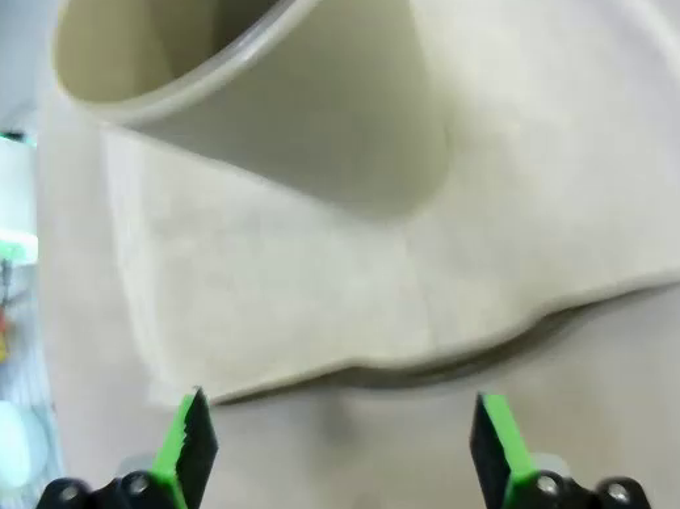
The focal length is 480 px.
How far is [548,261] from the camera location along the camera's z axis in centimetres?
19.0

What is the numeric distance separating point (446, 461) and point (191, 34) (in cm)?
20.9

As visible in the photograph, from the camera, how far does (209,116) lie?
0.287 ft

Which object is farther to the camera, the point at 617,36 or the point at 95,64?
the point at 617,36

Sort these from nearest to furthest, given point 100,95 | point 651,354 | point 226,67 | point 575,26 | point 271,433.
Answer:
point 226,67, point 100,95, point 651,354, point 575,26, point 271,433

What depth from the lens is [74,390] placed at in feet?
0.997

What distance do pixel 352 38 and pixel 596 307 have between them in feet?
0.546

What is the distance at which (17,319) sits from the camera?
0.563 m

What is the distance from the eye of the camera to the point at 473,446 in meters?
0.138

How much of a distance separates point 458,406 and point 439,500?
4.9 centimetres

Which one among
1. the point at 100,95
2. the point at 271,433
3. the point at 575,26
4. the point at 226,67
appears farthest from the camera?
the point at 271,433

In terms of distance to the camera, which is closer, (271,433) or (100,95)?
(100,95)

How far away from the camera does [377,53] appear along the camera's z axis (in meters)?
0.100

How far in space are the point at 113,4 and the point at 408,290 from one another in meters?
0.165

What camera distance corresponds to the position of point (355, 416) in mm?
225

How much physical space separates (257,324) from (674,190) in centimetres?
20.5

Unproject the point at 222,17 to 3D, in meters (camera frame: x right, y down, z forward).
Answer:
(-0.041, -0.084, 0.151)

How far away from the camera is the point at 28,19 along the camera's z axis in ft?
6.975

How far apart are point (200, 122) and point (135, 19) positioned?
66 mm

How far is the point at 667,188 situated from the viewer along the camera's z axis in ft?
0.556

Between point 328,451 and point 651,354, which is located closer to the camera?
point 651,354

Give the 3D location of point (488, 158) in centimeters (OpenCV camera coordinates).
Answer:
(6.9, -4.5, 21.1)

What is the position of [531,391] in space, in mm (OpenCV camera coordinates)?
(86, 61, 197)
